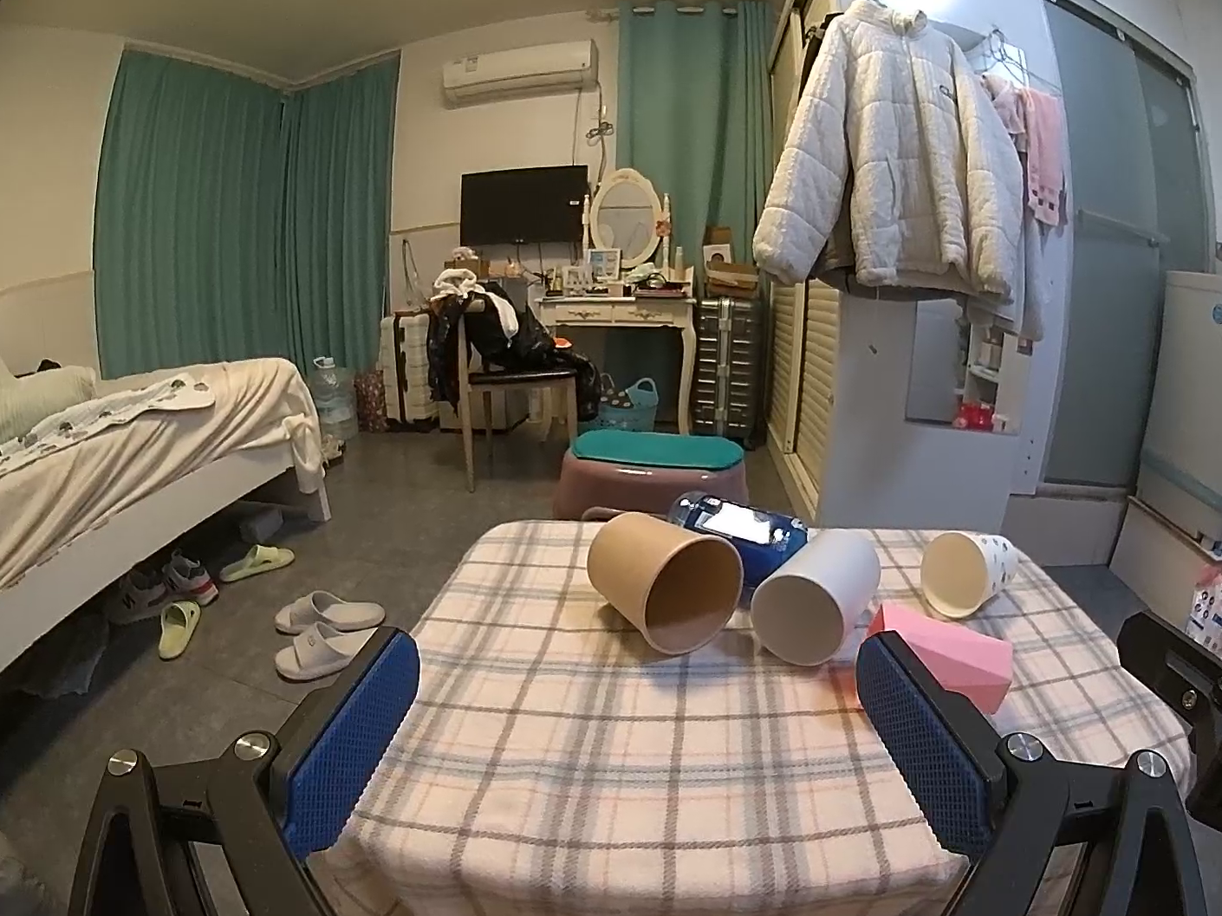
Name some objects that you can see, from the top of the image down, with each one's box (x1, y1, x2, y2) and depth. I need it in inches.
- white puffer jacket: [753, 0, 1023, 297], 34.2 in
- black television: [459, 166, 588, 247], 103.1 in
- black suitcase: [691, 296, 764, 443], 96.6 in
- wooden chair: [457, 298, 578, 493], 74.6 in
- teal-topped stool: [554, 429, 748, 520], 35.4 in
- brown cup: [587, 512, 743, 655], 16.6 in
- white cup: [751, 529, 881, 666], 13.2 in
- white cup: [920, 531, 1020, 619], 14.9 in
- slipper: [219, 544, 295, 582], 52.5 in
- slipper: [275, 590, 386, 635], 44.3 in
- slipper: [275, 622, 375, 681], 38.5 in

